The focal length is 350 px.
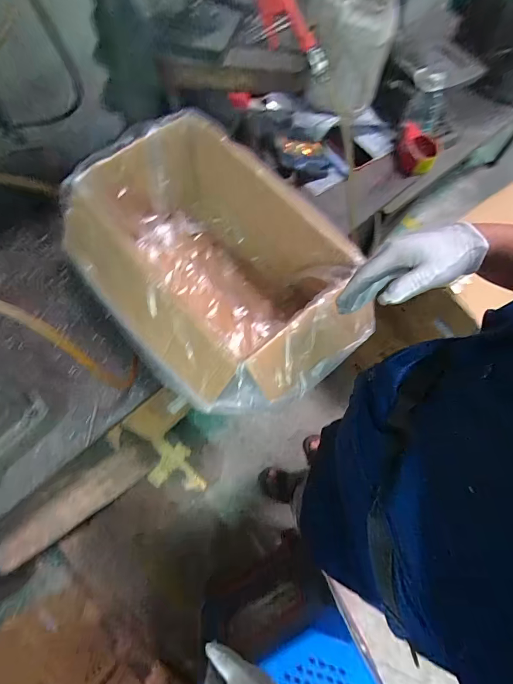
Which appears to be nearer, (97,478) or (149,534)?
(97,478)

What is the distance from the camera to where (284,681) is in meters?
0.545

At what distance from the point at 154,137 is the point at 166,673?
1.365m

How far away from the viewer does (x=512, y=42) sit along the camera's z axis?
4.268 ft

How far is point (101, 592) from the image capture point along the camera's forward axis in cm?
108.5

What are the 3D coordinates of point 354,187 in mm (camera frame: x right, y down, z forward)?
(261, -412, 927)

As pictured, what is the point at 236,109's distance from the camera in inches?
34.76

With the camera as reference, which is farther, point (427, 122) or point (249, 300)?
point (427, 122)

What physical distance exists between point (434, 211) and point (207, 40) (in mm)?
1530

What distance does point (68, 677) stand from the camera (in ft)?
2.545

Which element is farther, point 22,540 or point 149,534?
point 149,534

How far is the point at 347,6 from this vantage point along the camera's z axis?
0.792 metres

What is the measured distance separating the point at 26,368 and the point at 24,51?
0.668m

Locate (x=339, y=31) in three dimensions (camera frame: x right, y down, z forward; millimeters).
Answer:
(192, -720, 809)

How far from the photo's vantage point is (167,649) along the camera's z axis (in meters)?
1.074

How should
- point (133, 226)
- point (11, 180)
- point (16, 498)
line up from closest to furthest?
point (11, 180)
point (16, 498)
point (133, 226)

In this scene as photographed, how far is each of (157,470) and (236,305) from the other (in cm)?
70.6

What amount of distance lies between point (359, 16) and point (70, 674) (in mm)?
1629

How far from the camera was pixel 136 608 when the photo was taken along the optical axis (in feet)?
3.633

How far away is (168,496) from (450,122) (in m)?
1.589

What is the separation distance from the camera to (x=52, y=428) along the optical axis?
629mm

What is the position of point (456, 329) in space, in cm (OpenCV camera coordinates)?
(62.6, -3.9, 109.3)

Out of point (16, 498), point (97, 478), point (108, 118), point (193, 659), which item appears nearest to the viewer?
point (16, 498)
